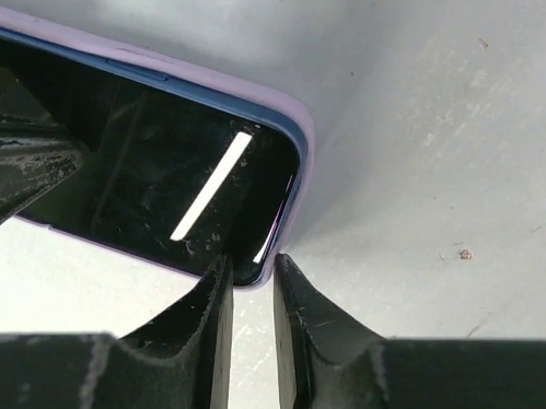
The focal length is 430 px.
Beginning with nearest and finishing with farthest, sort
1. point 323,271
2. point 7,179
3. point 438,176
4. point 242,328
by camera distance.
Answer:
point 7,179, point 438,176, point 323,271, point 242,328

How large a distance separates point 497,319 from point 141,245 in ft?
0.446

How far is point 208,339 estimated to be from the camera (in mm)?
79

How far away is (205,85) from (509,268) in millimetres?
119

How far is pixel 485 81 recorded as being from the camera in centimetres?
11.9

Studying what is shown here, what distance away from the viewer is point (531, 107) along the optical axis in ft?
0.395

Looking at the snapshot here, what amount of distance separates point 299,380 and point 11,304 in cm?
20.3

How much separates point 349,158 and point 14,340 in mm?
116

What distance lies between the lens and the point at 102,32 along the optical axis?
12.9cm

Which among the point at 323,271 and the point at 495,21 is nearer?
the point at 495,21

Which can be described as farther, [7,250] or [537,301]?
[7,250]

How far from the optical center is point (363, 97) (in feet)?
0.415

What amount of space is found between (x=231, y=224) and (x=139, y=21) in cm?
6.9

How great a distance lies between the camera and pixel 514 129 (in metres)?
0.124

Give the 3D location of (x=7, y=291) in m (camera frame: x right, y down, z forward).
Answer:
(-0.133, 0.043, 0.205)

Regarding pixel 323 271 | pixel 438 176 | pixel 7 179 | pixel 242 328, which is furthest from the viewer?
pixel 242 328

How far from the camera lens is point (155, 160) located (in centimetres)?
13.6

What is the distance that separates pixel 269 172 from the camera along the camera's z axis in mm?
133

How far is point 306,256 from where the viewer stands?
0.526 ft

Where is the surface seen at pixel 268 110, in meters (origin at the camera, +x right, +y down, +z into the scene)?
(-0.002, -0.028, 0.125)

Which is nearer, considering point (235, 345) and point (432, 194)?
point (432, 194)

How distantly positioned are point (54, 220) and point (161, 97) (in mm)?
70

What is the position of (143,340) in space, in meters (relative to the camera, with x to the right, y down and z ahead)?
(-0.023, 0.024, 0.075)
